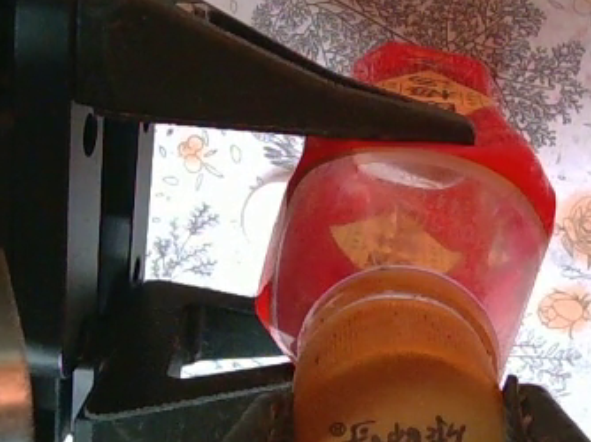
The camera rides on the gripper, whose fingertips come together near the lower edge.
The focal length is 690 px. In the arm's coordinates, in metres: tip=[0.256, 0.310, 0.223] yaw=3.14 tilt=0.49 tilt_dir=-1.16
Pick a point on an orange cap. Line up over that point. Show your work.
Orange cap: pixel (400, 407)
Going straight down, the gripper lands at: (395, 424)
Error right in the image ≈ 0.002 m
Error up in the image ≈ 0.005 m
Image right, in the arm's axes = (cos(yaw), sin(yaw)) = (cos(3.14), sin(3.14)) = (-1.000, 0.002)
Image up, in the arm's axes = (-sin(yaw), cos(yaw)) = (-0.002, -1.000)
Move = error right × image right + error up × image up = 0.002 × (-1.000, 0.002) + 0.005 × (-0.002, -1.000) = (-0.002, -0.005) m
Target = tip + move = (0.256, 0.310) + (-0.002, -0.005) = (0.254, 0.305) m
Length of the move = √((-0.002)² + (-0.005)²) = 0.005 m
Lined up before moving (within 0.02 m)? 0.005 < 0.02, so yes
